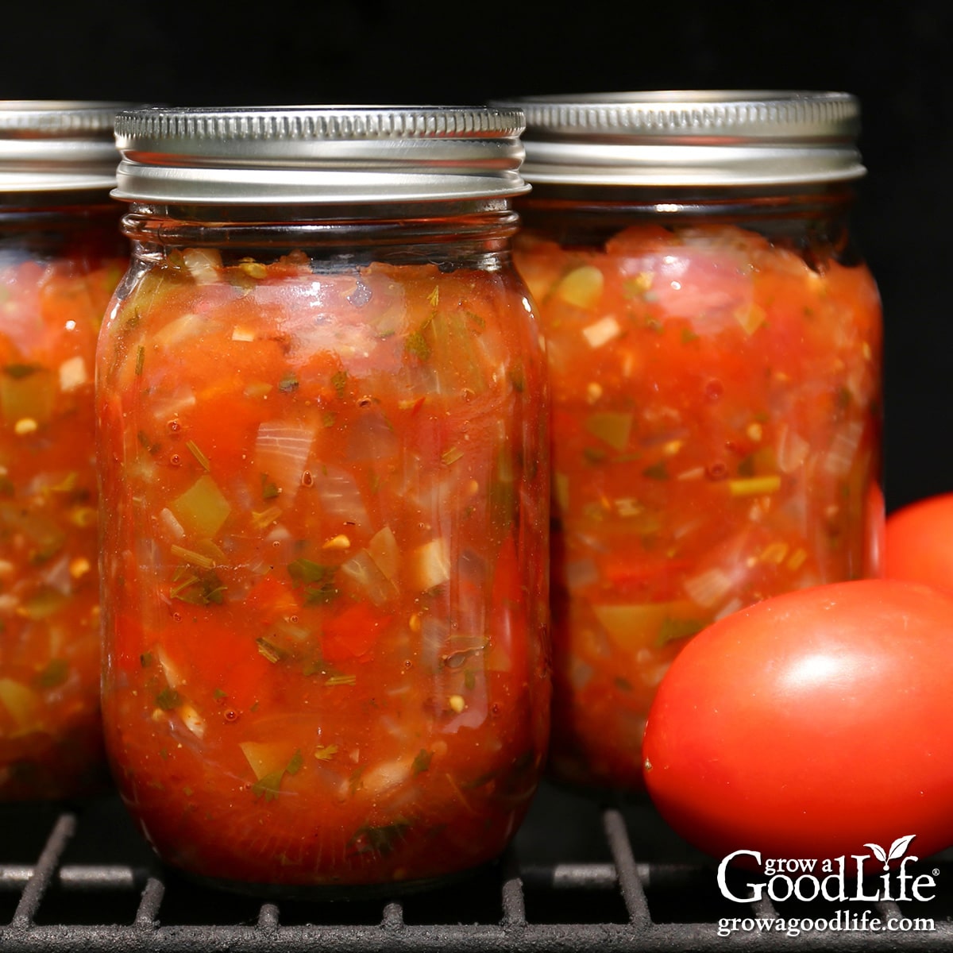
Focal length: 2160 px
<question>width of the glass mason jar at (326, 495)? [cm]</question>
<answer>The width of the glass mason jar at (326, 495) is 7.7 cm.</answer>
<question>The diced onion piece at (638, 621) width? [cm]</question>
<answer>The breadth of the diced onion piece at (638, 621) is about 0.8 cm.</answer>
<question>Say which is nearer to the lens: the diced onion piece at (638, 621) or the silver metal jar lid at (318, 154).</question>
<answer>From the camera's viewpoint, the closer of the diced onion piece at (638, 621) and the silver metal jar lid at (318, 154) is the silver metal jar lid.</answer>
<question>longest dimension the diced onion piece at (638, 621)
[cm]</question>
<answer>The maximum extent of the diced onion piece at (638, 621) is roughly 1.7 cm.</answer>
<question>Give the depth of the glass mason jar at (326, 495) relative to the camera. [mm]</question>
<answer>Along the camera's viewing axis, the glass mason jar at (326, 495) is 371 mm out.</answer>
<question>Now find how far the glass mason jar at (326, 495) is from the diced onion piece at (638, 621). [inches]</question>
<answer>The distance of the diced onion piece at (638, 621) from the glass mason jar at (326, 495) is about 3.1 in.</answer>
